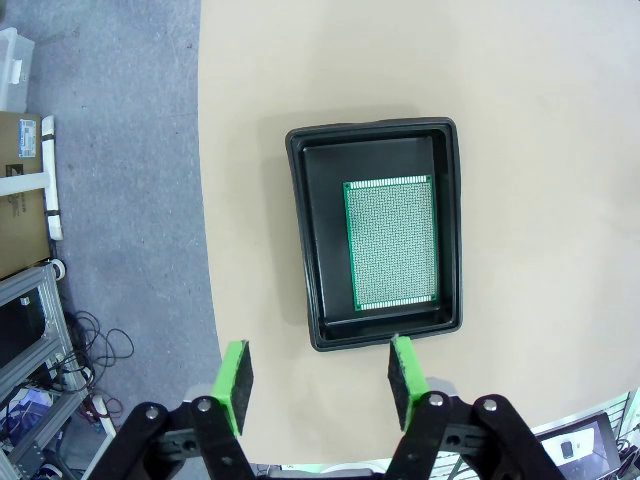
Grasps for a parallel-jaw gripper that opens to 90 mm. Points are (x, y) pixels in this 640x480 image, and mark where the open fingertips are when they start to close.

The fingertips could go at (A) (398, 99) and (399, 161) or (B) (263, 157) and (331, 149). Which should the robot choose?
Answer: A

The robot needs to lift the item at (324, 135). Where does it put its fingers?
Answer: [[290, 246], [329, 241]]

